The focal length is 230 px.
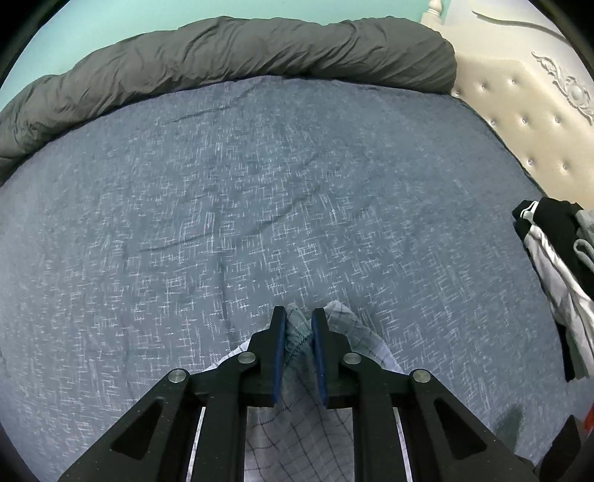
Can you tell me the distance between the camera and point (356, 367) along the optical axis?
0.229 feet

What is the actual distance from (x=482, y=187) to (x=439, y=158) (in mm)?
101

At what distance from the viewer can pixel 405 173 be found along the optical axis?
0.925 feet

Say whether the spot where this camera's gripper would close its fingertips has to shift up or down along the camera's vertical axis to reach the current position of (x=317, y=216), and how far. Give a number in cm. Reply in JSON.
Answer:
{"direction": "up", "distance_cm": 7.1}

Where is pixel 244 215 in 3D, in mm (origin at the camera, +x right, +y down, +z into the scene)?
(-50, -37, 214)

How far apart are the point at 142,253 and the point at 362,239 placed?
0.211 m

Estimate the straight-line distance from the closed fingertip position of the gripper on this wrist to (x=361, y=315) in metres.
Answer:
0.072

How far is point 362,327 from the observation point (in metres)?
0.154

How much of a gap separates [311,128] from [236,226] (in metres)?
0.205

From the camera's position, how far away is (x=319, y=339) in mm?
91

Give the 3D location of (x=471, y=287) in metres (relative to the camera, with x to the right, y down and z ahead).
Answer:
(0.197, 0.038, 0.202)

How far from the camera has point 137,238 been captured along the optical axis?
186 mm

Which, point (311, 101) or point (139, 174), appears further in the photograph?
point (311, 101)

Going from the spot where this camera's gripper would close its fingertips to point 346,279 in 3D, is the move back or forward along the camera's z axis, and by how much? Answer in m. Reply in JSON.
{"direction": "forward", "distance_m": 0.062}

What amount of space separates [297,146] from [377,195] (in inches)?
4.77

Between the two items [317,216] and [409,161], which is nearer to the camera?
[317,216]

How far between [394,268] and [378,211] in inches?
2.72

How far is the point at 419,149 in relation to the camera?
1.069ft

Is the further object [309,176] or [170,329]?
[309,176]

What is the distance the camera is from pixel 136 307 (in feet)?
0.509

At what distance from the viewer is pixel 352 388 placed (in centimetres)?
6.4

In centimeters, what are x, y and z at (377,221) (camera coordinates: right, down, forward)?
(8.4, -3.4, 22.9)

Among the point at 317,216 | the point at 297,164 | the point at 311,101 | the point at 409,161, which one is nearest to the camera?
the point at 317,216

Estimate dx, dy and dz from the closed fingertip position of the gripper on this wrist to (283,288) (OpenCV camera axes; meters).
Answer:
(-0.010, -0.007, 0.052)

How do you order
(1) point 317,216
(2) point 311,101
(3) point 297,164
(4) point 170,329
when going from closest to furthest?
(4) point 170,329 → (1) point 317,216 → (3) point 297,164 → (2) point 311,101

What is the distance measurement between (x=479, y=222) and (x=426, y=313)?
196 mm

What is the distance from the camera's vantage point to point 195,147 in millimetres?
258
